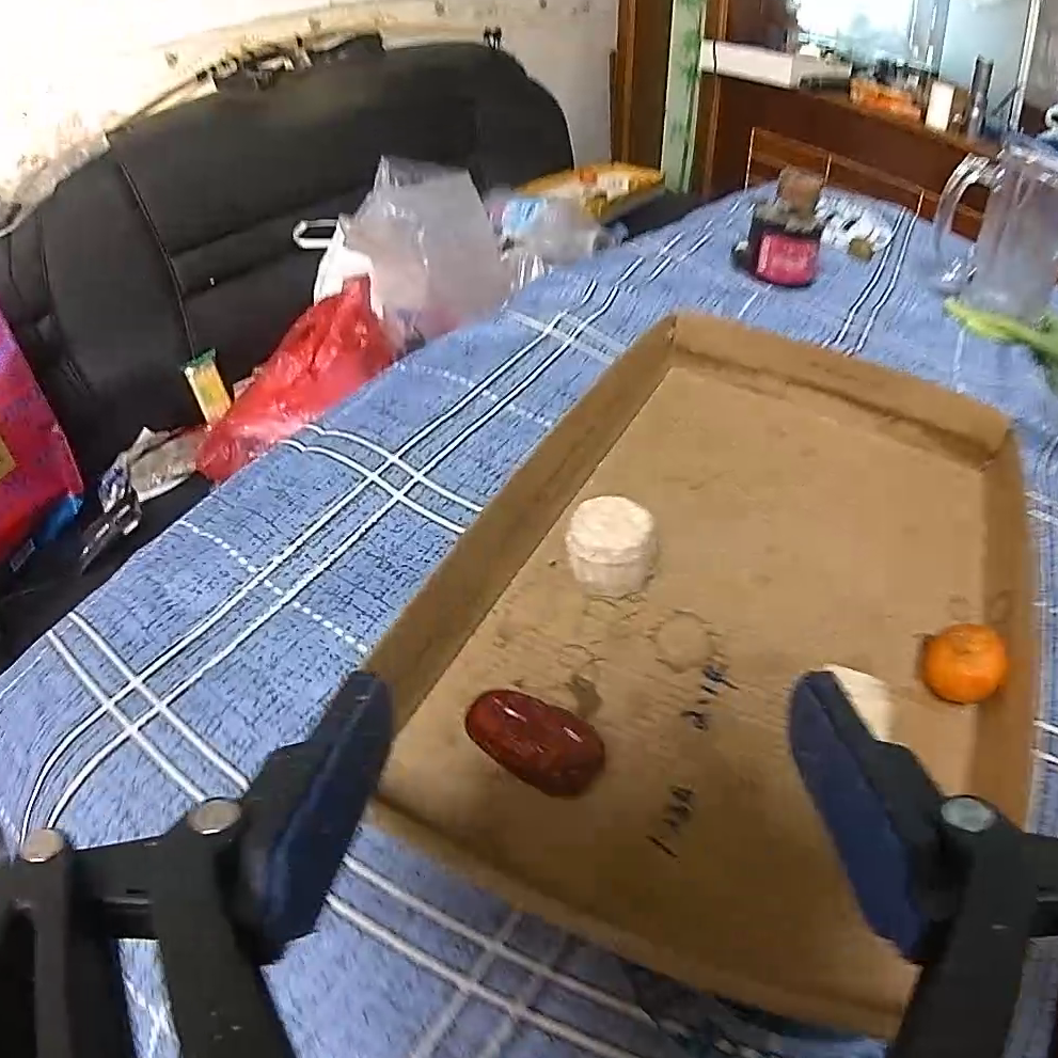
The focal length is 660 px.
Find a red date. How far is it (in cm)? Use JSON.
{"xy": [538, 742], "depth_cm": 18.5}
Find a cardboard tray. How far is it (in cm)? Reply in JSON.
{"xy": [840, 510], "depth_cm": 29.7}
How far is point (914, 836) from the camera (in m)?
0.07
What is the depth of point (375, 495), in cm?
28.6
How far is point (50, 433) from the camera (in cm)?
63.6
